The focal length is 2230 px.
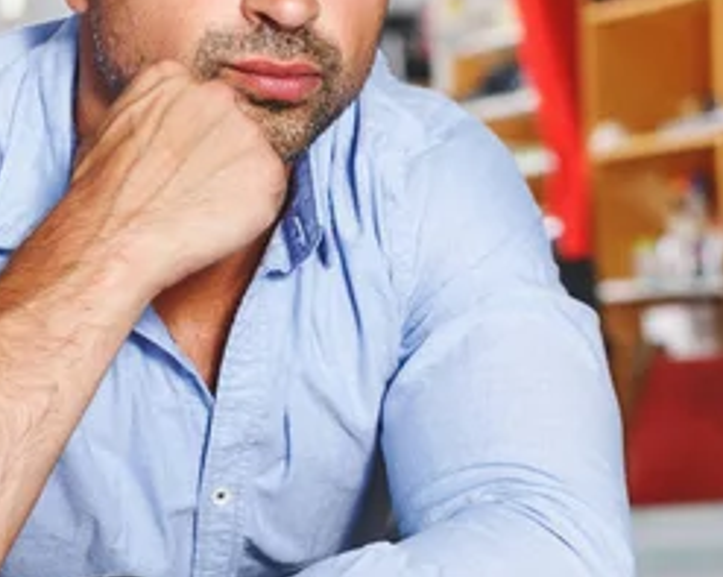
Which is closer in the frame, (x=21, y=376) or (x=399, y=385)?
(x=21, y=376)

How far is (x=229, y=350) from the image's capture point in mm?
1311

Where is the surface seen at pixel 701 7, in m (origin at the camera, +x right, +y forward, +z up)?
(0.98, 6.44, 0.82)

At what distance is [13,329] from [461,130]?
15.9 inches

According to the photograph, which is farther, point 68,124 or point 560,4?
point 560,4

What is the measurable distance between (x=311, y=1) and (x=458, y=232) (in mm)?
170

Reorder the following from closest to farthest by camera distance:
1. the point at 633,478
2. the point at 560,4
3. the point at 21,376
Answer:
1. the point at 21,376
2. the point at 633,478
3. the point at 560,4

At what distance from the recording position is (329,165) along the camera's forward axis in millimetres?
1371

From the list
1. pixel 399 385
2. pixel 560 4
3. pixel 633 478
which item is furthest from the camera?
pixel 560 4

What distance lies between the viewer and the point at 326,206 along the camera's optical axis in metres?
1.35

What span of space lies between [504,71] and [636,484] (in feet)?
10.8

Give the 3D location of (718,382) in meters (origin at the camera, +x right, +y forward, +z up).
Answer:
(0.67, 4.15, -0.18)

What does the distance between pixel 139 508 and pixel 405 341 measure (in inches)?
7.4

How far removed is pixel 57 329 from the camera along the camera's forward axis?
44.6 inches

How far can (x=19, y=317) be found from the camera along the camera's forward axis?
1.13 m

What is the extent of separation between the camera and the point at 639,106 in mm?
6547

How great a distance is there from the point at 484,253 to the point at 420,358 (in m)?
0.08

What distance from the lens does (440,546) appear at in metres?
1.15

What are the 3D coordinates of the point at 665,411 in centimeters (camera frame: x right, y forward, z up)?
(57, 414, -23)

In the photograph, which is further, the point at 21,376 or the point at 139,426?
the point at 139,426

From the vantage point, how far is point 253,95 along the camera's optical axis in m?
1.28

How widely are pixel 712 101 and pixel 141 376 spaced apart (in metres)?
5.16

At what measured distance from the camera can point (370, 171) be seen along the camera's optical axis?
1360 mm
